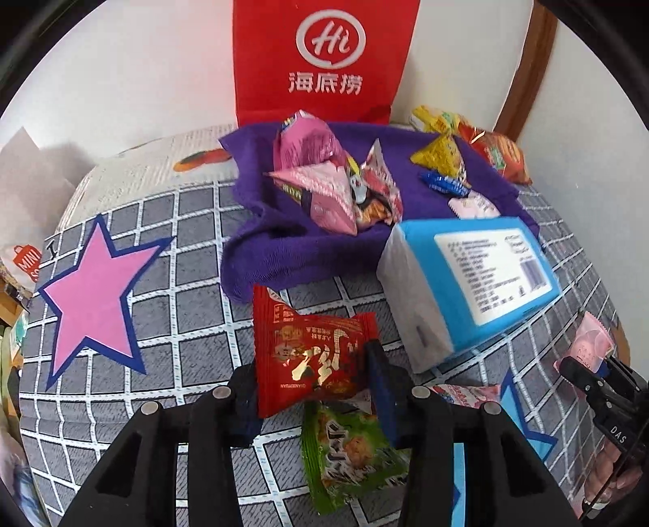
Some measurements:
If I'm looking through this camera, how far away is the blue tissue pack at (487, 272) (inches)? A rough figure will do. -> 5 inches.
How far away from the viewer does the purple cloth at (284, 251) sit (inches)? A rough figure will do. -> 6 inches.
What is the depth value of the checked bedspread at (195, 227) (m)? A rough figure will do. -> 0.20 metres.
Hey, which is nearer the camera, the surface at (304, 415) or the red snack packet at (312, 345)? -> The red snack packet at (312, 345).
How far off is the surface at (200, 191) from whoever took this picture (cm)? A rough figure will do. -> 22 centimetres.
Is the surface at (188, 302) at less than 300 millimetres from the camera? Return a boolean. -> True
